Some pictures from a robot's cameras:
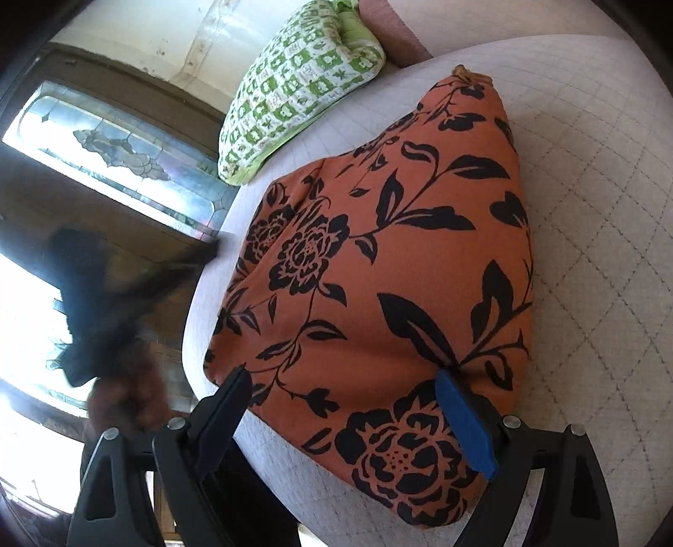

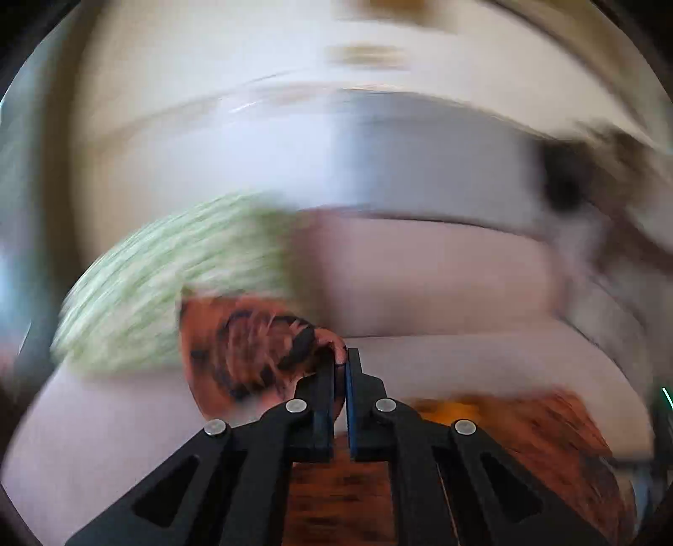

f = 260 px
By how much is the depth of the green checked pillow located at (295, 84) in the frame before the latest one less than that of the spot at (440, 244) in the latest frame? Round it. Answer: 0.20 metres
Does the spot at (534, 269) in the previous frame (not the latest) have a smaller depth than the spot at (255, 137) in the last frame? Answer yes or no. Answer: yes
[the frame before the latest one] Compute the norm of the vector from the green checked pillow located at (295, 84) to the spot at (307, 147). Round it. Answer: 0.13 metres
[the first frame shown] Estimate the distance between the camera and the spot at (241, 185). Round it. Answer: 0.61 metres
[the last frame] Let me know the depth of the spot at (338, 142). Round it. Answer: 0.57 metres
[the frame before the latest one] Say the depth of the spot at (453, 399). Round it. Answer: 0.09 metres
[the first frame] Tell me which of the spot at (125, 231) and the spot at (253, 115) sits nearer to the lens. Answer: the spot at (253, 115)
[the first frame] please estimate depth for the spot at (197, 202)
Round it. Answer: 0.98 metres
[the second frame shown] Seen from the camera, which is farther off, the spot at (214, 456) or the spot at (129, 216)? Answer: the spot at (129, 216)
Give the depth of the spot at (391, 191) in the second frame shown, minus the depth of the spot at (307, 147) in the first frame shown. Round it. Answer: 0.18 metres
